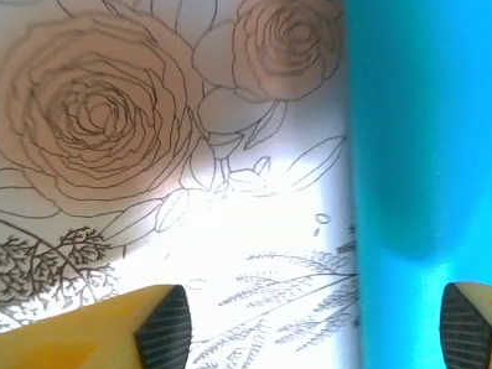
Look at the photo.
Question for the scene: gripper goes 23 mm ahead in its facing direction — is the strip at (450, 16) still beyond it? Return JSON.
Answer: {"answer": true}
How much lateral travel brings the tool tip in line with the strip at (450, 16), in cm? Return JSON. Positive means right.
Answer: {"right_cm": 3.1}
